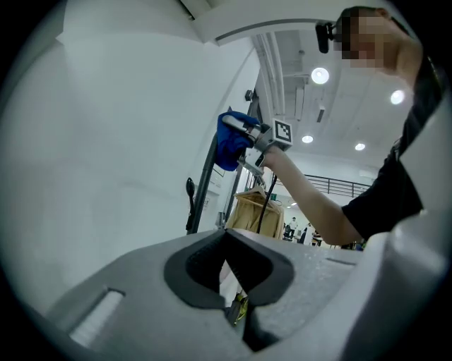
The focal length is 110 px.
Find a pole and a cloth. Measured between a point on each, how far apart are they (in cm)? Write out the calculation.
Pole: at (200, 190), depth ≈ 25.4 cm
Cloth: at (231, 140), depth ≈ 27.6 cm
Offset across the image ≈ 15.0 cm
Depth offset = 27.6 - 25.4 = 2.2 cm
Distance = √(offset across the image² + depth offset²) = √(15.0² + 2.2²) = 15.2 cm
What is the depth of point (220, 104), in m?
0.860
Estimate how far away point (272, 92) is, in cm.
250.6
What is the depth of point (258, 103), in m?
2.808
